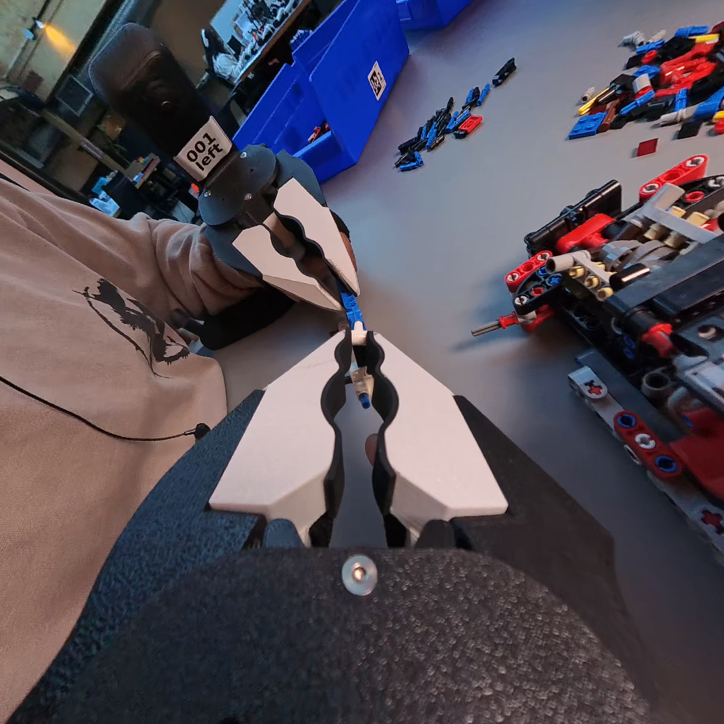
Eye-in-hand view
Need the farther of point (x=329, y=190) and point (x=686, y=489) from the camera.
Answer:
I'd go with point (x=329, y=190).
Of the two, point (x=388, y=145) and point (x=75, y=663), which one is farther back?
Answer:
Point (x=388, y=145).
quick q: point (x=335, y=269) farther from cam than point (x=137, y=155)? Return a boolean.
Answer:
false
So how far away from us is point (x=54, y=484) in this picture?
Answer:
17.6 centimetres, roughly.
